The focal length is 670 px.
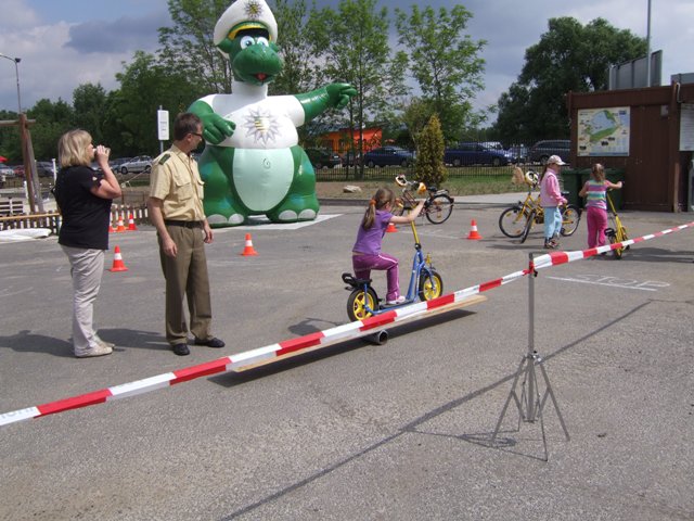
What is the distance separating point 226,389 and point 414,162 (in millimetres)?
23133

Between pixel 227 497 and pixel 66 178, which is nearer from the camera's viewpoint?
pixel 227 497

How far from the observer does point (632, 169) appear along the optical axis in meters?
17.4

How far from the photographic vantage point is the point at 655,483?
342 centimetres

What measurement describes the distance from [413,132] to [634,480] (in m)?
30.9

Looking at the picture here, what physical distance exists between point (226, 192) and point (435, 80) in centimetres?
2250

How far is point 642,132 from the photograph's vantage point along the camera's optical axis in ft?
56.3

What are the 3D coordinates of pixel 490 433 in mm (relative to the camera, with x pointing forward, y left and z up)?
(4027, -867, -1043)

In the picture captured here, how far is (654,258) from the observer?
402 inches

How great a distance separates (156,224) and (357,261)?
6.14ft

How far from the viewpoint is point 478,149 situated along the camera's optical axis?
40.7 metres

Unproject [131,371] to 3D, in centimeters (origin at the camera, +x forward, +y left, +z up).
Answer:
(538, 173, -89)

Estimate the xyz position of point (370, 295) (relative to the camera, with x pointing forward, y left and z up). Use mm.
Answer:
(6328, -221, -334)

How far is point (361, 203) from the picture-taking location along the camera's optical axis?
2345 centimetres

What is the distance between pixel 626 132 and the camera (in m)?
17.5

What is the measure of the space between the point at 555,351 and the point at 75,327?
408 centimetres

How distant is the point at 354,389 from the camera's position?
4.87m

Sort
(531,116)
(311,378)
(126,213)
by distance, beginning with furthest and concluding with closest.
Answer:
(531,116)
(126,213)
(311,378)

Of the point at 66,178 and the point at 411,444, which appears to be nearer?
the point at 411,444

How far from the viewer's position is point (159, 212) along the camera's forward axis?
18.3 ft

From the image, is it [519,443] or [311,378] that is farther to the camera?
[311,378]

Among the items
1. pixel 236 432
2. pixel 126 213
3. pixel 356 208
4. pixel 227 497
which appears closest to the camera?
pixel 227 497

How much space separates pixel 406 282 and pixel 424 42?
28749 mm
